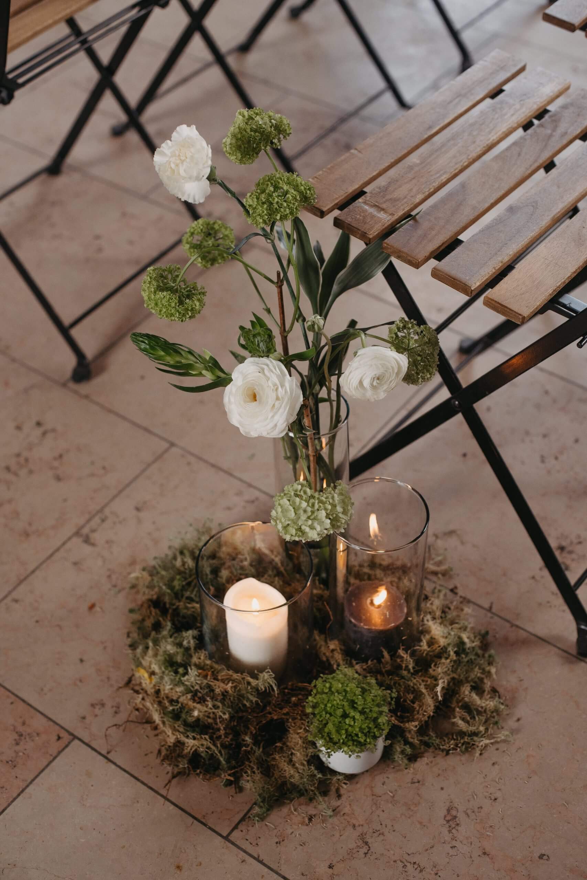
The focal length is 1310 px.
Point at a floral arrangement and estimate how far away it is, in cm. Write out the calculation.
Pixel: (261, 357)
Edge pixels: (194, 129), (346, 523)
Apparent size = sqrt((346 - 194)^2 + (523 - 129)^2) = 422 px
Actual size ≈ 39.5 cm
Distance from the camera = focal length * actual size / apparent size = 1310 * 39.5 / 422 = 122.6 cm
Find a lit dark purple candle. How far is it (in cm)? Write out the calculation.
Pixel: (374, 618)
Edge pixels: (373, 658), (375, 581)
Apparent size = sqrt((375 - 373)^2 + (658 - 581)^2) = 77 px
Actual size ≈ 8.5 cm
Distance from the camera = focal length * actual size / apparent size = 1310 * 8.5 / 77 = 144.6 cm
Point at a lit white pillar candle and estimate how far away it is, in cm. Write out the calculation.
Pixel: (256, 627)
Edge pixels: (248, 577), (262, 671)
Apparent size = sqrt((262 - 248)^2 + (671 - 577)^2) = 95 px
Actual size ≈ 10.0 cm
Distance from the camera = focal length * actual size / apparent size = 1310 * 10.0 / 95 = 137.9 cm
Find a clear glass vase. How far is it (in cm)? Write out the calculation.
Pixel: (325, 470)
Edge pixels: (314, 577), (321, 403)
Apparent size = sqrt((321 - 314)^2 + (577 - 403)^2) = 174 px
Actual size ≈ 18.6 cm
Distance from the camera = focal length * actual size / apparent size = 1310 * 18.6 / 174 = 140.0 cm
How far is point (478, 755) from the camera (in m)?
1.429
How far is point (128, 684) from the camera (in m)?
1.505
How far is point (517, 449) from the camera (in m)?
1.748
